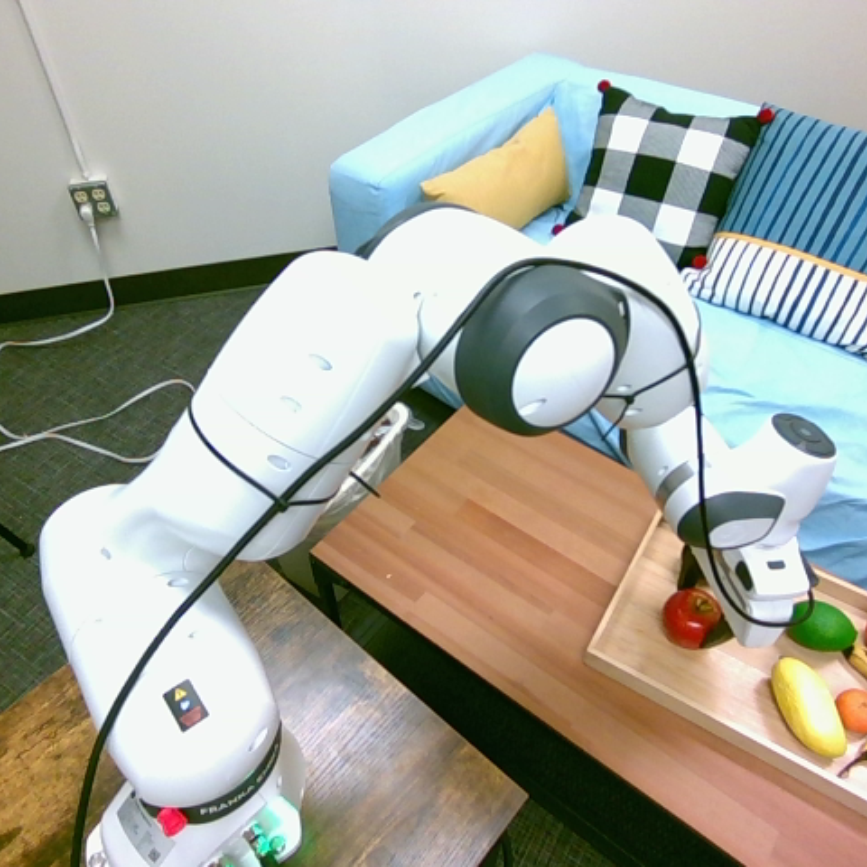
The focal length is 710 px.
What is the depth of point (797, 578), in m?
0.759
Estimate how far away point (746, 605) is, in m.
0.801
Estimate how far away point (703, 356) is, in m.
0.533
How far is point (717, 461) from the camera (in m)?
0.710
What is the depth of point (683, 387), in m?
0.533
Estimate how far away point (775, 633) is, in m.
0.783
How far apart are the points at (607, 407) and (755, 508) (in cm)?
24.1
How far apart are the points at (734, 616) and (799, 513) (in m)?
0.159
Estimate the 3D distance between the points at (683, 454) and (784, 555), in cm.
17.3
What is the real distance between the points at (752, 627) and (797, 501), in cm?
15.7
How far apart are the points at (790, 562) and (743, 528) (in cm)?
11.6
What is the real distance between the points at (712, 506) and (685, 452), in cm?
6.6
